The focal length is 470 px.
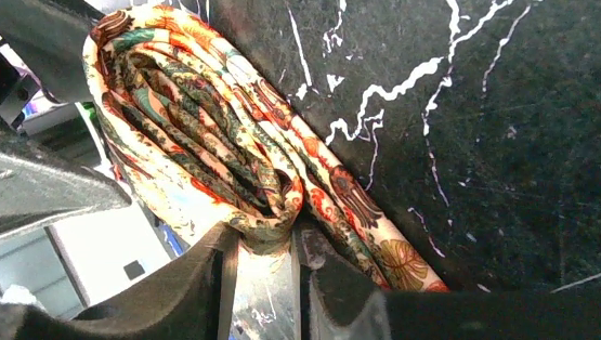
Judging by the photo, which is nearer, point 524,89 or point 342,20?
point 524,89

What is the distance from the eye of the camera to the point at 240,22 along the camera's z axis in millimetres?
135

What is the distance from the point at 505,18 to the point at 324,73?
49mm

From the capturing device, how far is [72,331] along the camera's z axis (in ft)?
0.14

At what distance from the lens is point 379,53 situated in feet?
0.31

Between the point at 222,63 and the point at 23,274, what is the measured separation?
2.62 metres

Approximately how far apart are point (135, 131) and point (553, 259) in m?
0.11

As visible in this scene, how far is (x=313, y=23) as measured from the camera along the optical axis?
107mm

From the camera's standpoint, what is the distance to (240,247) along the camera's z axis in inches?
5.58

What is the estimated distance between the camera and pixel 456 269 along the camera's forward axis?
10.4 centimetres

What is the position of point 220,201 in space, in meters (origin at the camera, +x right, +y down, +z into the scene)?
(-0.023, 0.009, 0.133)

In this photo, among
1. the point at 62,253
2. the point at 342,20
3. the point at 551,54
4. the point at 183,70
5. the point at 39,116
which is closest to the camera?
the point at 551,54

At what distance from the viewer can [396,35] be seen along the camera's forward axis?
88 mm

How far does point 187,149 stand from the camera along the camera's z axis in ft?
0.48

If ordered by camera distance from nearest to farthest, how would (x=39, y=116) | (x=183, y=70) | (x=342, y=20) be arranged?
(x=342, y=20)
(x=183, y=70)
(x=39, y=116)

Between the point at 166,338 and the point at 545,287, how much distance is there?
0.218 ft

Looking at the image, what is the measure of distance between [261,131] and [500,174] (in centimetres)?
7.2

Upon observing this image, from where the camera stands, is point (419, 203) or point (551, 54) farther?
point (419, 203)

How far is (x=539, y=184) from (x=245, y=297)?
0.719 ft

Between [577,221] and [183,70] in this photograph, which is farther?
[183,70]

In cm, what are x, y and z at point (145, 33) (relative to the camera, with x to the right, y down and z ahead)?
(-5.0, -4.4, 14.9)

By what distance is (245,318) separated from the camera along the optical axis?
297 mm

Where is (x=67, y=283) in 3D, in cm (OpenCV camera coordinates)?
(-119.7, 58.1, 236.7)
